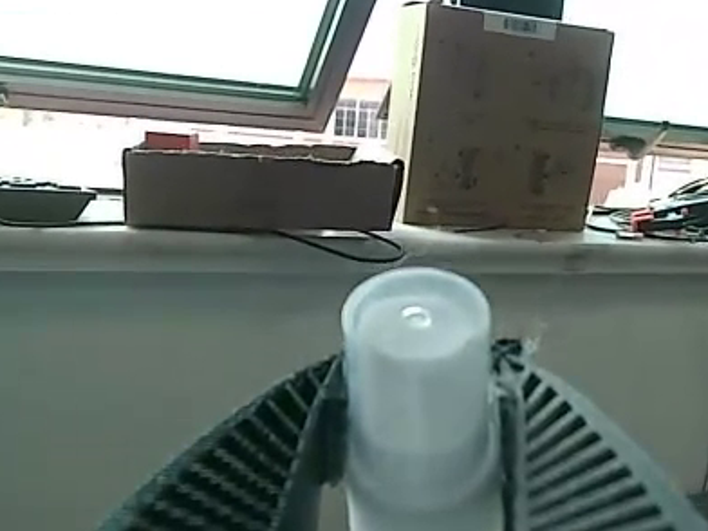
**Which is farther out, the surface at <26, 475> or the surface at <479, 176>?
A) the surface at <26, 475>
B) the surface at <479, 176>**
B) the surface at <479, 176>

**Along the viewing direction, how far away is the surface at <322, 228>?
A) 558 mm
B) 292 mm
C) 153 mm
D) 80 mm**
A) 558 mm

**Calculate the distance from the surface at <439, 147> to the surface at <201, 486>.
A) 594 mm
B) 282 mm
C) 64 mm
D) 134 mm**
A) 594 mm

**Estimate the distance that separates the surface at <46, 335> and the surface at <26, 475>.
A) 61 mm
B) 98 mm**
B) 98 mm

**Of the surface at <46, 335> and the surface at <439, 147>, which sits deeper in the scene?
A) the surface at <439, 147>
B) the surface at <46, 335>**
A) the surface at <439, 147>

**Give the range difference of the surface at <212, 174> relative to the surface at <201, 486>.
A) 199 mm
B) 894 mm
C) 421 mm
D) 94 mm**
C) 421 mm

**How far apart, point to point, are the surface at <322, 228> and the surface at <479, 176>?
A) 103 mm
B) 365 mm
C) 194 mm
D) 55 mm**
C) 194 mm

